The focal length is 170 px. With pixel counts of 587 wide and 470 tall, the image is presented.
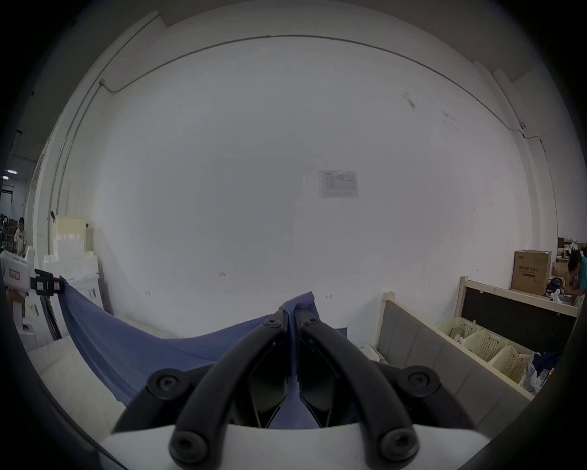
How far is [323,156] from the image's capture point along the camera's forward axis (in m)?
0.93

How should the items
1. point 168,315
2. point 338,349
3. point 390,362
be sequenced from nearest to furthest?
point 338,349
point 390,362
point 168,315

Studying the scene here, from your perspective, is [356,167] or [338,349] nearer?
[338,349]

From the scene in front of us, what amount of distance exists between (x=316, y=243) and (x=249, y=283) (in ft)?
1.42

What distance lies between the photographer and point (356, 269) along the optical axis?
92.8cm

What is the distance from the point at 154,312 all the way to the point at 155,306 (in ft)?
0.20

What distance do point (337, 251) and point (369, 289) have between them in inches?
12.27

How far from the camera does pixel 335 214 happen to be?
928 millimetres

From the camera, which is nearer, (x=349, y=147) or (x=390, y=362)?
(x=390, y=362)

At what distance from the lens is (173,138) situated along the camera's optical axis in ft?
3.01

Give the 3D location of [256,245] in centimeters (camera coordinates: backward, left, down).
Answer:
(-92.3, 20.3, 5.2)

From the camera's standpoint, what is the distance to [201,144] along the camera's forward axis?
921mm

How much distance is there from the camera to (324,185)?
92.7 centimetres

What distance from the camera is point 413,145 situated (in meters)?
0.93

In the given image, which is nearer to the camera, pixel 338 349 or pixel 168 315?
pixel 338 349

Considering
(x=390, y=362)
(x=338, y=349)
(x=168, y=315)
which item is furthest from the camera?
(x=168, y=315)

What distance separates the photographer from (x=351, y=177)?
92.8cm

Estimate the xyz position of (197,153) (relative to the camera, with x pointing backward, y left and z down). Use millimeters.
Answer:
(-921, 612, -521)

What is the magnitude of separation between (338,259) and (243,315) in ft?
2.06

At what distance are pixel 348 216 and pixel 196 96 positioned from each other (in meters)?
1.44

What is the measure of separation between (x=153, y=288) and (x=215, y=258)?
0.59m

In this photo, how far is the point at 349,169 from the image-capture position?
36.50 inches

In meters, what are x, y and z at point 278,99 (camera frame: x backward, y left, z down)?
(-0.924, 0.106, -0.906)
